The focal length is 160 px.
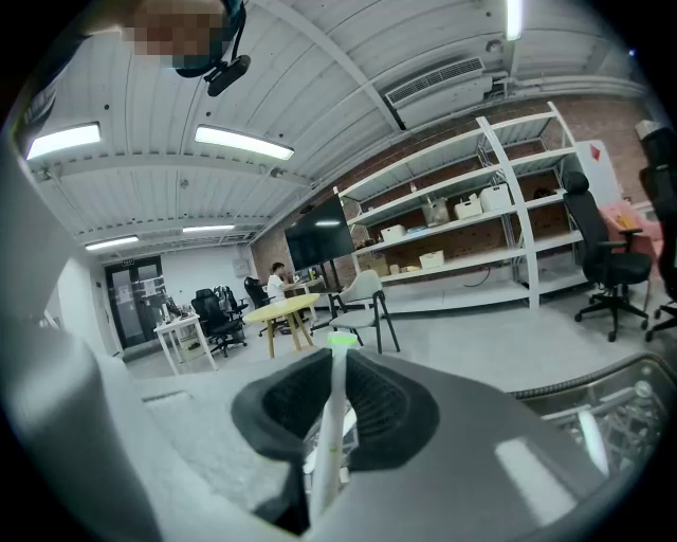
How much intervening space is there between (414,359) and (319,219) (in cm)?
179.0

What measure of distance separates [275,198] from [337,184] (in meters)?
1.63

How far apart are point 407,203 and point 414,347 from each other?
1.58 m

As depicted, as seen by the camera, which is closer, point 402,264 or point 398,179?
point 398,179

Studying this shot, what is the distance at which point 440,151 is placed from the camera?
52.52 inches

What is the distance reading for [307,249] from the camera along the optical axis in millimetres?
2219

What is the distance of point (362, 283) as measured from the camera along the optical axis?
1511mm

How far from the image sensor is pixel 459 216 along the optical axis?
50.94 inches

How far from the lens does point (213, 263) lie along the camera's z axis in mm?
4406

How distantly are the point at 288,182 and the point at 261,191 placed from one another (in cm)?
72.6

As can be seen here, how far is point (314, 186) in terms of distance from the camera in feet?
10.03

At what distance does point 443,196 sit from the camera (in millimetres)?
1707

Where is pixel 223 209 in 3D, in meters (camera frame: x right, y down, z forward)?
(-2.677, -1.436, 3.081)

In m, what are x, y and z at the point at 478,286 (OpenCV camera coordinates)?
(1.764, 0.192, 1.649)

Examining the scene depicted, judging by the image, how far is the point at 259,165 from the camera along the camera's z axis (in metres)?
2.20

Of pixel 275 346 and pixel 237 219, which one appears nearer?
pixel 275 346

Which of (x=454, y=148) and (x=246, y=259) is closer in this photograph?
(x=454, y=148)

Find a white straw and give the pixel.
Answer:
[330, 425]
